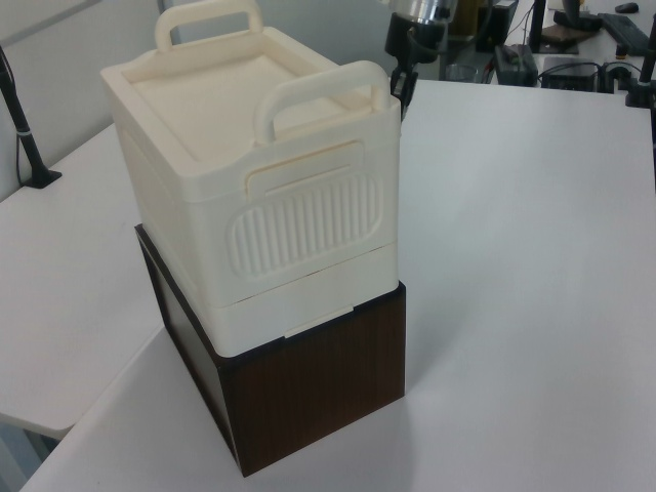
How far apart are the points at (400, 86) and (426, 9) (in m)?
0.102
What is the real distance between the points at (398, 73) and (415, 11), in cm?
8.1
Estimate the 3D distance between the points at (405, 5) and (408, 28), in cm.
2.9
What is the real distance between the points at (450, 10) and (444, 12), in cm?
1.7
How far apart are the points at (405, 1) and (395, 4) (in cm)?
1.9
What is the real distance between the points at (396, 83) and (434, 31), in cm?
8.3
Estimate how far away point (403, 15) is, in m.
0.834
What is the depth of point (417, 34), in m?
0.826
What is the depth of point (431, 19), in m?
0.824
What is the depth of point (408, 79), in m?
0.850
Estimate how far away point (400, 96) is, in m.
0.843
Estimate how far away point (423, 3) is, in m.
0.801
